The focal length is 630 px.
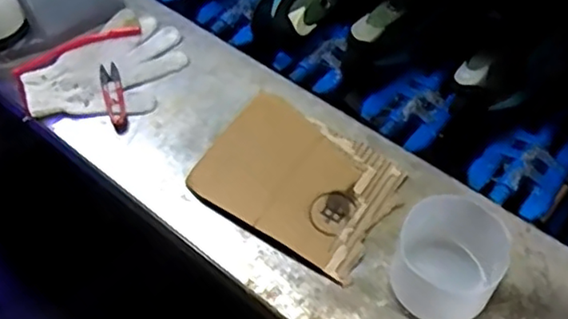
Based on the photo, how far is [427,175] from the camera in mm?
709

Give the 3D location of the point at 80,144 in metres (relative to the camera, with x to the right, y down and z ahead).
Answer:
(-0.244, -0.018, 0.744)

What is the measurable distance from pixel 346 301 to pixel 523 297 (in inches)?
6.69

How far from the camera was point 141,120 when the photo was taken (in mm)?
760

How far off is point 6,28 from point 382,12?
0.47 m

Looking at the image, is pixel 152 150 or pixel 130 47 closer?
pixel 152 150

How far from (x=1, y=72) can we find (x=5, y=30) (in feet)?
0.21

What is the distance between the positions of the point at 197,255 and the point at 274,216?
0.09 meters

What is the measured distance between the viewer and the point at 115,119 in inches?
29.85

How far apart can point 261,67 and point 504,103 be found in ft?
0.97

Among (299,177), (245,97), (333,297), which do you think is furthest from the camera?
(245,97)

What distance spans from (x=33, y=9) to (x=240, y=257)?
1.358 ft

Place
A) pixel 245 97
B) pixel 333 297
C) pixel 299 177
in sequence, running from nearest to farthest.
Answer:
1. pixel 333 297
2. pixel 299 177
3. pixel 245 97

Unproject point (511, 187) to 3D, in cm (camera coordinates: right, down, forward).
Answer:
(25.9, 3.1, 73.2)

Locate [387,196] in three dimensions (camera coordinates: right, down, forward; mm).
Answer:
(111, 40, 685)

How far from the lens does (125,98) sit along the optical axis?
2.541 ft

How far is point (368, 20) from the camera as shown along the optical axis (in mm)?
749

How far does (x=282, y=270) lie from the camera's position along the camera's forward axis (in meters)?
0.64

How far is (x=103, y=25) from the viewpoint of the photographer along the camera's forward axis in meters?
0.84

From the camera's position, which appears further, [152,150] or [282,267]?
[152,150]

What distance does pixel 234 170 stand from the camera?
0.70 m

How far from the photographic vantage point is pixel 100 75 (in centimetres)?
80.1
